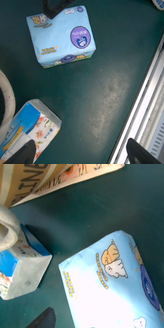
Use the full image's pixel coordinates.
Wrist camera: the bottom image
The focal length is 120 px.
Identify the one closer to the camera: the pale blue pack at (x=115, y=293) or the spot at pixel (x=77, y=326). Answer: pale blue pack at (x=115, y=293)
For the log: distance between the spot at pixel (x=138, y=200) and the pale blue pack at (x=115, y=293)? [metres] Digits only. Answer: 0.127
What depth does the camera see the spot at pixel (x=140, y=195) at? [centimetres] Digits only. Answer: 16.5
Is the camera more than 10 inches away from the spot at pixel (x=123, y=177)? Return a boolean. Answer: False
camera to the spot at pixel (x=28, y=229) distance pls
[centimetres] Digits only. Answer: 32.6
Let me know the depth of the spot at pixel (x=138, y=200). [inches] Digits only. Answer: 6.6
